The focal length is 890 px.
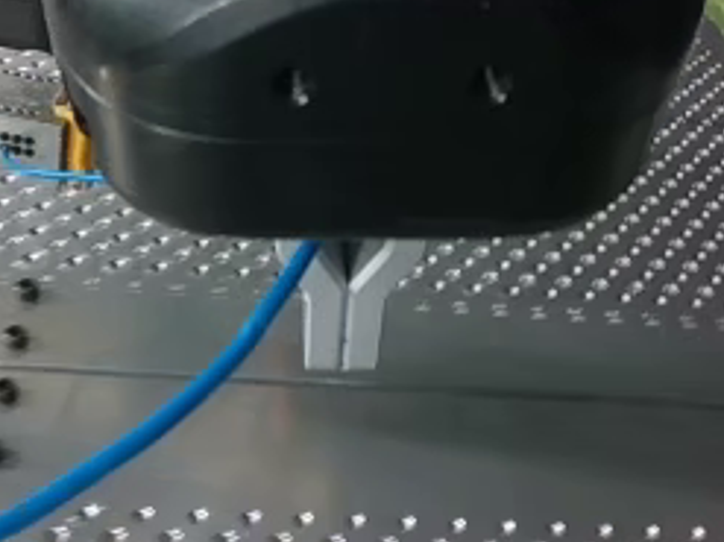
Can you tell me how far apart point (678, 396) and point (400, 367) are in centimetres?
13.2

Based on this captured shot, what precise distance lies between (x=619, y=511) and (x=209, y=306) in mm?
196

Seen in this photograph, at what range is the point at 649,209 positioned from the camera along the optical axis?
548 millimetres

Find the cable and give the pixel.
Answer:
(136,437)

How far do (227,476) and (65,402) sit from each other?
0.238ft

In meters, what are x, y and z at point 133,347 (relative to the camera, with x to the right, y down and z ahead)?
(-0.099, 0.033, 0.379)

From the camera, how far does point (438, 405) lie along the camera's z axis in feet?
1.283

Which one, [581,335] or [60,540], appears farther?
[581,335]

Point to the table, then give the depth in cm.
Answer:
(596,508), 36.6 cm

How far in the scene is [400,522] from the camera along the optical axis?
342mm

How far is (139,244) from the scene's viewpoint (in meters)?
0.431

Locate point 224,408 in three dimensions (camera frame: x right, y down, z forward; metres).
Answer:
(-0.057, 0.057, 0.363)

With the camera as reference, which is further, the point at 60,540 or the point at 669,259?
the point at 669,259

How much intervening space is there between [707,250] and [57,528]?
389 mm

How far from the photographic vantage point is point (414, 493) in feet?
1.156

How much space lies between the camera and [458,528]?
34.6 cm

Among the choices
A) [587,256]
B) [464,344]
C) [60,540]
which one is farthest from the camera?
[587,256]

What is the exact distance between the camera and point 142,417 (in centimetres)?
35.1

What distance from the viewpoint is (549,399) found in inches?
16.07
